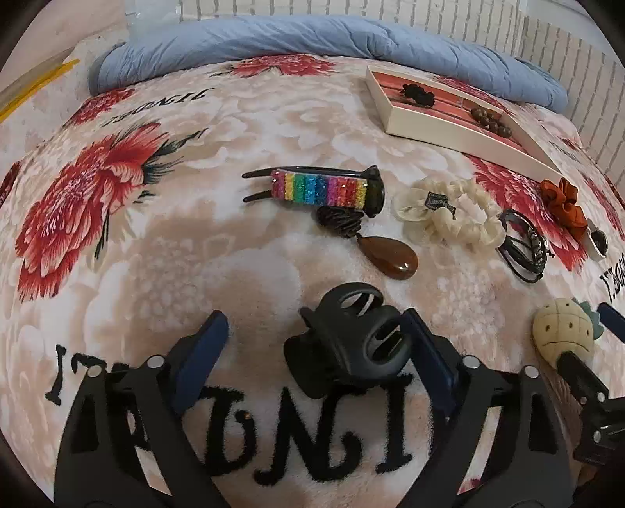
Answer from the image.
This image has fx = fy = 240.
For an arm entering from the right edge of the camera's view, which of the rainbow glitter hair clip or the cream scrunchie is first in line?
The cream scrunchie
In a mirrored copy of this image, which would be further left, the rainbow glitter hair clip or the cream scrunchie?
The cream scrunchie
